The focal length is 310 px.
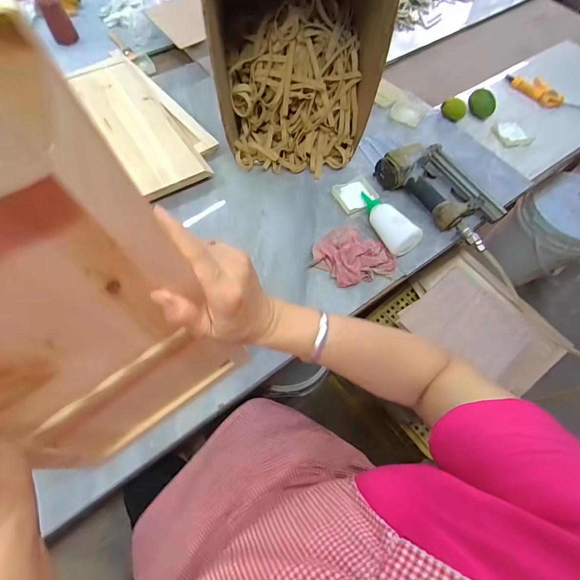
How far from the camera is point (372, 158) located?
0.697 metres

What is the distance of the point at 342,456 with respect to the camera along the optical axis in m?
0.507

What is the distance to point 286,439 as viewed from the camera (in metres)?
0.528

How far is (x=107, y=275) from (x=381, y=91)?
2.701 feet

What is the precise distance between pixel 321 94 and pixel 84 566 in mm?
1389

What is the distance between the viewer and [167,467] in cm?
58.6

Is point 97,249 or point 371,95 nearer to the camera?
point 97,249

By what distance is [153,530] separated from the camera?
1.613ft

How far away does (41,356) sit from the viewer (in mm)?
222

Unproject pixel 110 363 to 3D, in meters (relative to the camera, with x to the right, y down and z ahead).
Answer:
(-0.160, 0.066, 0.278)

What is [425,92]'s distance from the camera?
80.0 centimetres

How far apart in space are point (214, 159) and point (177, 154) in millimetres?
77

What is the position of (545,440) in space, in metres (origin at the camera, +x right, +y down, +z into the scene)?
(0.172, 0.102, 0.209)

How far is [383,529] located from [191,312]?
0.210 metres

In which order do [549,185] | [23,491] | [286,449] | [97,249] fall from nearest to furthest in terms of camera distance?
[97,249], [23,491], [286,449], [549,185]

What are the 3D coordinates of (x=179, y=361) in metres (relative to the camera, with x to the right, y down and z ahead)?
(-0.130, 0.084, 0.368)

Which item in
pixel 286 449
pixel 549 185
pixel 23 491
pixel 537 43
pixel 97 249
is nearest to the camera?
pixel 97 249

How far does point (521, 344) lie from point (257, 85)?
2.249 ft

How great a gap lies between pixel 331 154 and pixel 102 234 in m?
0.603

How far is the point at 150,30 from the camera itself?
84.4 centimetres

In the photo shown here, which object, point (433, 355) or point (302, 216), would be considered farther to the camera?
point (302, 216)

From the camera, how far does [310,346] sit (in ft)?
1.057

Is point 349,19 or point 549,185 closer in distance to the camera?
point 349,19
